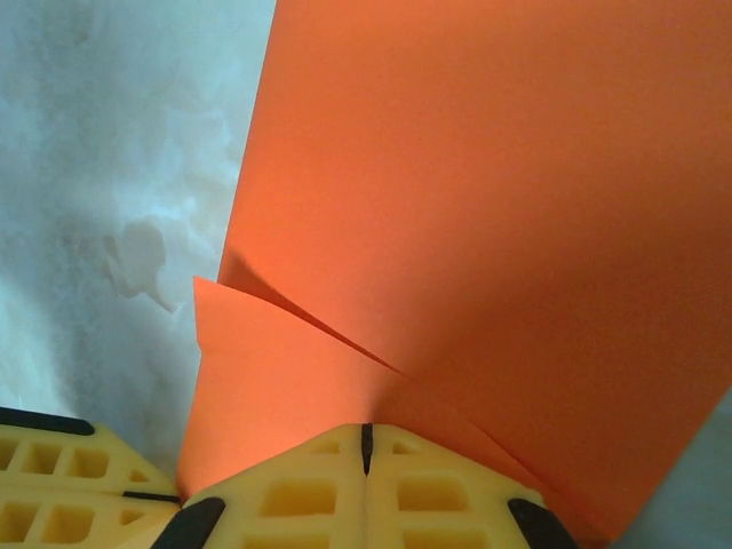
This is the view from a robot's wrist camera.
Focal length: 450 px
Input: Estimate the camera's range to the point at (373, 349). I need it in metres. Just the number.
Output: 0.092
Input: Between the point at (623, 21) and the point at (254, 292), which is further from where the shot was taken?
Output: point at (254, 292)
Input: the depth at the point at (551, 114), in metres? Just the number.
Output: 0.067
